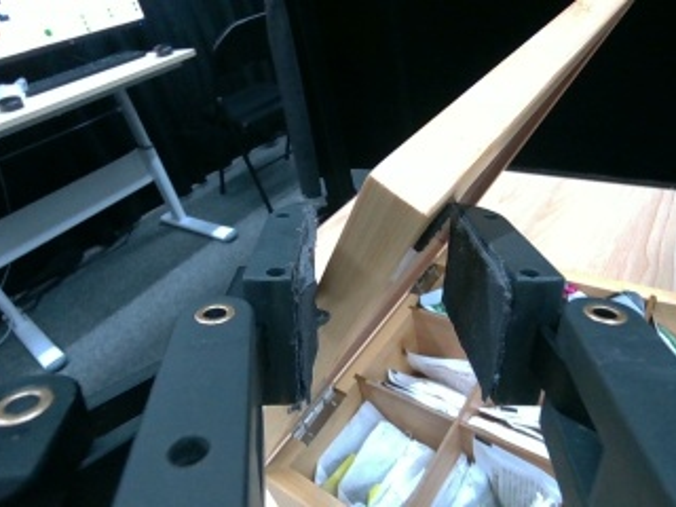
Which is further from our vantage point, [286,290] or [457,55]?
[457,55]

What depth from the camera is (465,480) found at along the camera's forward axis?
244 mm

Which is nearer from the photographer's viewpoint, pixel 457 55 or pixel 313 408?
pixel 313 408

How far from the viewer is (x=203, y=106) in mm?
2319

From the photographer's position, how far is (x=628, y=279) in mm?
404

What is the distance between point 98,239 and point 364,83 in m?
1.46

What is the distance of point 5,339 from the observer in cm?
167.9

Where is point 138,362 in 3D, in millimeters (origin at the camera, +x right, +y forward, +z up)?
(-623, 1437, -340)

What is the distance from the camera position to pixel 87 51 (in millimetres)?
1862

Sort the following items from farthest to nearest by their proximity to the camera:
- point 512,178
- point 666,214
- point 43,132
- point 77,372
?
point 43,132, point 77,372, point 512,178, point 666,214

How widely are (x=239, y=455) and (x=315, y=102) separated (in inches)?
60.20

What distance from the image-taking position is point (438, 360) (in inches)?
12.32

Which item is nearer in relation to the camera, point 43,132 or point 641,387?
point 641,387

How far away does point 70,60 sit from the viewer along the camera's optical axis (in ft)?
6.00

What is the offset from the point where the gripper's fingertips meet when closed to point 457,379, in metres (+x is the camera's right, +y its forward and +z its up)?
(0.067, 0.192, -0.078)

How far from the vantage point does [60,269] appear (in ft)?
6.46

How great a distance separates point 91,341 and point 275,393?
172.6 centimetres

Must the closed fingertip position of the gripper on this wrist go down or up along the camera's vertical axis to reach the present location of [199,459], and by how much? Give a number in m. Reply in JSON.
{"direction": "down", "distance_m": 0.017}

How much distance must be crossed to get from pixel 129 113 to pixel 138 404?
6.571 feet

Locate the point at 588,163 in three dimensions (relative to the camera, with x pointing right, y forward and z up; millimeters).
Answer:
(589, 1057, 211)

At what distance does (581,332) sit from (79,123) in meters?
2.14

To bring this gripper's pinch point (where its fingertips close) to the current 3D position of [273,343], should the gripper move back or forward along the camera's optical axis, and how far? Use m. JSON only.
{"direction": "back", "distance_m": 0.030}

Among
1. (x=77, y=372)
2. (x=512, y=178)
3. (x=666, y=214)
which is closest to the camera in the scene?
(x=666, y=214)

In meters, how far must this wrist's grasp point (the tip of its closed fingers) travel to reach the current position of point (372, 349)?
0.20

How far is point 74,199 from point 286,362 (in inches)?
78.44

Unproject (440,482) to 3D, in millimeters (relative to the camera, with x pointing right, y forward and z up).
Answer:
(54, 237, -120)

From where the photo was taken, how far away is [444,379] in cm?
31.1
